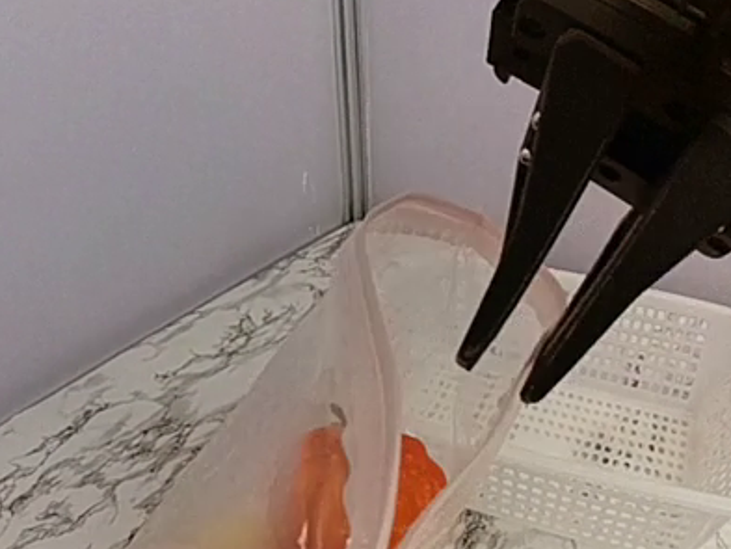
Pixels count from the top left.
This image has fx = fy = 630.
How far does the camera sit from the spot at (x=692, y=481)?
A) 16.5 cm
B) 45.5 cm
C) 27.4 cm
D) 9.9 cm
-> B)
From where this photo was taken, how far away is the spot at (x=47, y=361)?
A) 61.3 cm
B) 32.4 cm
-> A)
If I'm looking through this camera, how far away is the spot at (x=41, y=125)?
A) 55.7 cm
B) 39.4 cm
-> A)
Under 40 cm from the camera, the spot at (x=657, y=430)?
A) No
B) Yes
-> A)
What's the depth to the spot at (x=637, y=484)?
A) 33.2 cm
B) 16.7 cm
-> A)
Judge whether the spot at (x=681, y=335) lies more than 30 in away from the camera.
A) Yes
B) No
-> B)
